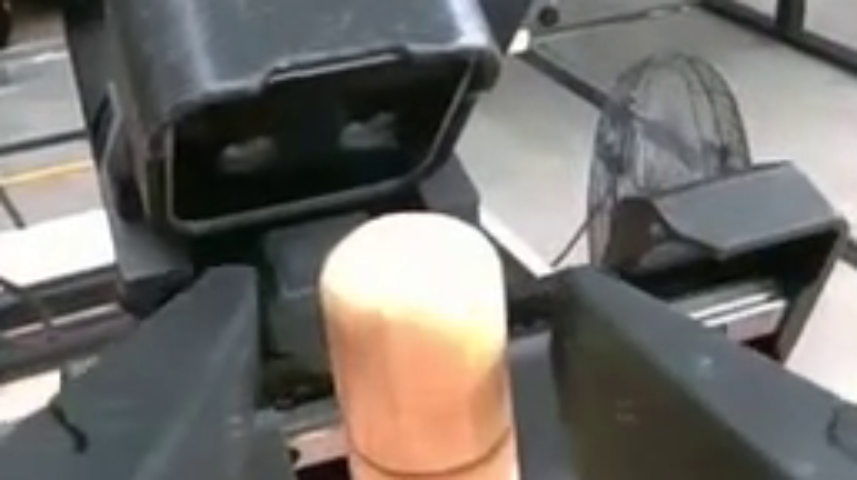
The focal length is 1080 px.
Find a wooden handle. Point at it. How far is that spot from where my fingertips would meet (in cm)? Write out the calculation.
Where the fingertips would meet: at (425, 303), depth: about 10.9 cm
Wooden handle: at (415, 301), depth: about 9.4 cm
Forward = object depth - fingertip depth = 9.4 - 10.9 = -1.5 cm
Right of the fingertips: about -0.2 cm
Down from the fingertips: about -0.3 cm
Straight-line distance = sqrt(forward^2 + right^2 + down^2) = sqrt((-1.5)^2 + (-0.2)^2 + (-0.3)^2) = 1.5 cm
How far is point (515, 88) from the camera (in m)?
3.107
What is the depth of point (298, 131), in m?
0.145
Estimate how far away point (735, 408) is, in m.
0.073
